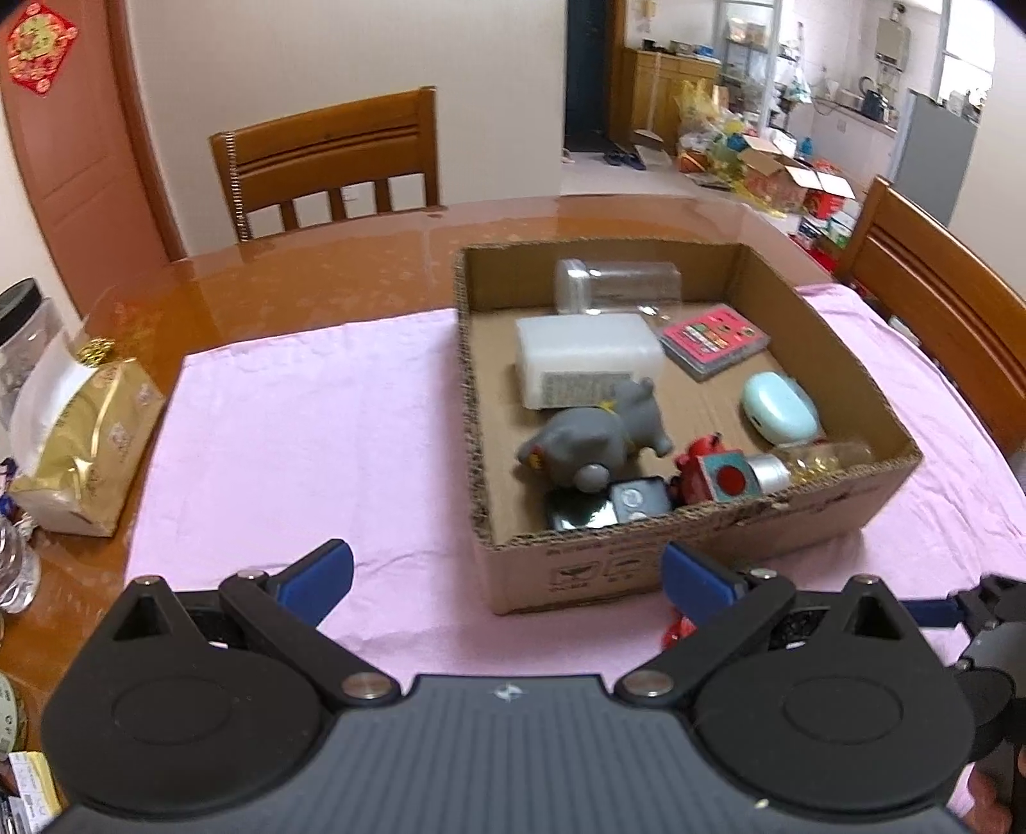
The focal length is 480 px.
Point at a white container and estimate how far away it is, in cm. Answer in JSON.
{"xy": [571, 360], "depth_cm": 26.7}
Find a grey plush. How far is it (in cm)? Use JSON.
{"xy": [582, 447], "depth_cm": 22.1}
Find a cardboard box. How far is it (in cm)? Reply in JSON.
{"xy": [529, 566], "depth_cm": 18.5}
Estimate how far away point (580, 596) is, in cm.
22.4
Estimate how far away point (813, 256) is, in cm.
146.0
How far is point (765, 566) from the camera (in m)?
0.239
